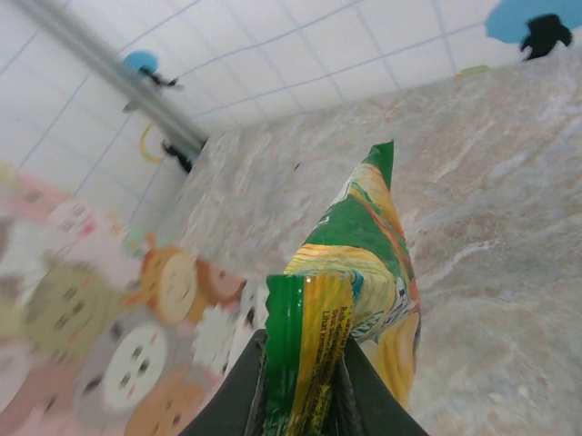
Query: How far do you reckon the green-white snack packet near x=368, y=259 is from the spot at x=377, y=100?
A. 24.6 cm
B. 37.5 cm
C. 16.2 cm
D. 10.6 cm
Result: B. 37.5 cm
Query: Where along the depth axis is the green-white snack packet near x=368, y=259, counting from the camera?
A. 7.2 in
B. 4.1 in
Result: B. 4.1 in
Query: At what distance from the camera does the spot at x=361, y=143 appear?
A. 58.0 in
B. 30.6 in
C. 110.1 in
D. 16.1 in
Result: D. 16.1 in
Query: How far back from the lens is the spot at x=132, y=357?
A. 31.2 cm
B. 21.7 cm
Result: B. 21.7 cm
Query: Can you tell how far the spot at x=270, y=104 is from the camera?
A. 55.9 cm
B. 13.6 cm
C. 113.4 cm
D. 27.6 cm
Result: A. 55.9 cm
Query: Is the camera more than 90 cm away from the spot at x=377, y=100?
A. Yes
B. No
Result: B. No
